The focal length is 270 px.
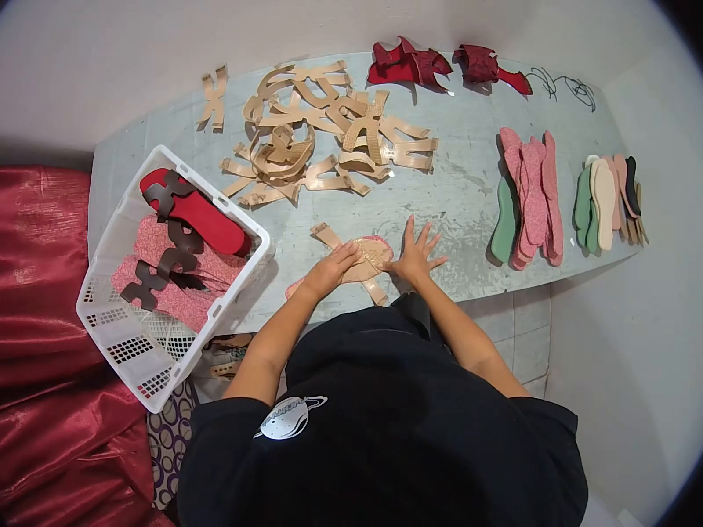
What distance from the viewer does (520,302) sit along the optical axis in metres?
1.319

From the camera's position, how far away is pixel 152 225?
0.383 meters

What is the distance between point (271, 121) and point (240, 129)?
99 millimetres

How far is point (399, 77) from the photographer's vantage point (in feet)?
1.815

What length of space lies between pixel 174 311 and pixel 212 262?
0.131m

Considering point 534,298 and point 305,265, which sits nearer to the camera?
point 305,265

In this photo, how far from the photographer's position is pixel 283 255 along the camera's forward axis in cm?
57.4

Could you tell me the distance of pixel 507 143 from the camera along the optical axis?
1.783 ft

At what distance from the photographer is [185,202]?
0.420 metres

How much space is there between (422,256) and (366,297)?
144 mm

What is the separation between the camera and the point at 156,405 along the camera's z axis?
15.74 inches

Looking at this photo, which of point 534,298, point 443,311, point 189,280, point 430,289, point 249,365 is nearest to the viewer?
point 249,365

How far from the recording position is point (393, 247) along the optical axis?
1.896 ft

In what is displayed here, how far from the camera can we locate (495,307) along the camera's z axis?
1.337 m

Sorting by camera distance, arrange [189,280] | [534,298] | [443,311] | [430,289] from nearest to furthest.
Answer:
1. [443,311]
2. [430,289]
3. [189,280]
4. [534,298]

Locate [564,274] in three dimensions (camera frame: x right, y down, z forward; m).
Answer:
(0.594, 0.030, 0.581)

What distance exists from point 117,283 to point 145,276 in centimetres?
6.2

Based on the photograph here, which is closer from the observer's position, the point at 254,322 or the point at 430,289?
the point at 430,289

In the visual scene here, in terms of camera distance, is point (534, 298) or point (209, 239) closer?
point (209, 239)

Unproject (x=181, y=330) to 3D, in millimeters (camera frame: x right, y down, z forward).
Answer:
(-421, 169, 567)

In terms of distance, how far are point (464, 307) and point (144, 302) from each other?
1.396 m

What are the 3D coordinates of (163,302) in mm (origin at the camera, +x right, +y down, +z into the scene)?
(-364, 77, 432)

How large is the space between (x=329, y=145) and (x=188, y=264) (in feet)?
1.288
